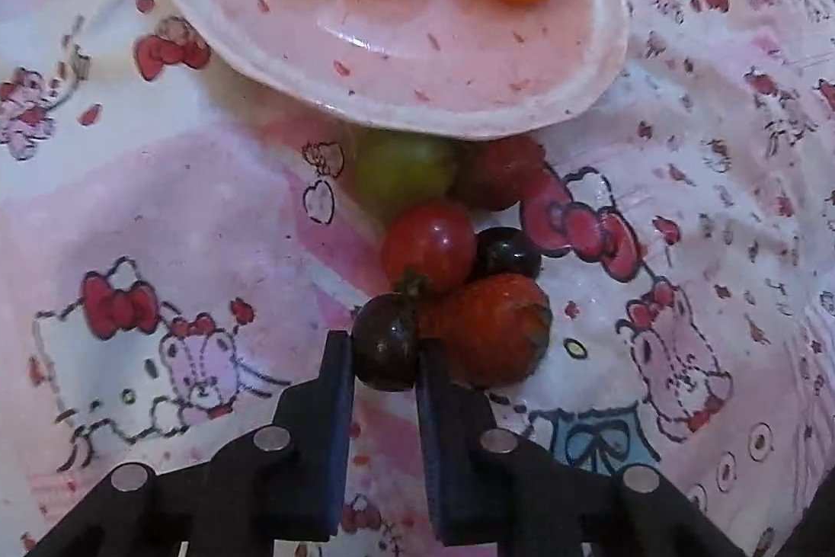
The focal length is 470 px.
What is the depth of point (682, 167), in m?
0.181
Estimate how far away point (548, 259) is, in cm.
16.3
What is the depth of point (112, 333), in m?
0.117
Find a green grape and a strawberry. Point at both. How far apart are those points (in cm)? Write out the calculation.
Green grape: pixel (398, 170), depth ≈ 13.8 cm
Strawberry: pixel (491, 325), depth ≈ 12.3 cm
Offset across the image ≈ 5.0 cm
Depth offset = 13.8 − 12.3 = 1.5 cm
Total distance = √(offset across the image² + depth offset²) = √(5.0² + 1.5²) = 5.2 cm
